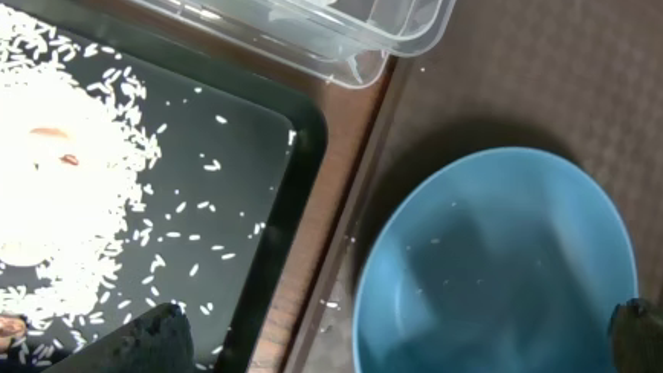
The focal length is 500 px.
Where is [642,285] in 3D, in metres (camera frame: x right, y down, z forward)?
(0.255, 0.082, 0.380)

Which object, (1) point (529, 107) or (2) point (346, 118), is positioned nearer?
(2) point (346, 118)

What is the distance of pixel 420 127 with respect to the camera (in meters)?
0.32

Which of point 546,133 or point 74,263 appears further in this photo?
point 546,133

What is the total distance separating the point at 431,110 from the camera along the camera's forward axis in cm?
32.4

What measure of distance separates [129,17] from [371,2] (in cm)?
13.8

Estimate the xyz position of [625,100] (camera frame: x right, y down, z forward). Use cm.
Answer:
(23.6, -6.9, 36.7)

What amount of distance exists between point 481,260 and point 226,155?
0.18 m

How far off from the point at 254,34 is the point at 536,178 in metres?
0.19

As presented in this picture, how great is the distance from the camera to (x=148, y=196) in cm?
28.3

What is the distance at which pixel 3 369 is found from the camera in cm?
27.2

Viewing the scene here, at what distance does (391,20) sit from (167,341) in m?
0.25

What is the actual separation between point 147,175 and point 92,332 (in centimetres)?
8.6

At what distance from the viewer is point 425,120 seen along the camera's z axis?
323mm

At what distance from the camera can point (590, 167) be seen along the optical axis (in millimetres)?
361

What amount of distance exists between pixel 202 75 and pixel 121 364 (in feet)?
0.74

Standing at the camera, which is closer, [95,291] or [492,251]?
[95,291]

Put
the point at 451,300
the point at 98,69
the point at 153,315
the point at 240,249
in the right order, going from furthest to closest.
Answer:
the point at 451,300
the point at 240,249
the point at 98,69
the point at 153,315

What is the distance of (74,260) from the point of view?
0.906 feet

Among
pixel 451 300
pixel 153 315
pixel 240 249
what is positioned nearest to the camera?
pixel 153 315

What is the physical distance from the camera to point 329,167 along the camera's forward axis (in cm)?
30.9

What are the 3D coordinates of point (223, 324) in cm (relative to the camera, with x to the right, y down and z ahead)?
(-6.0, 7.8, 29.8)

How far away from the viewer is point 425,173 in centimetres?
32.5
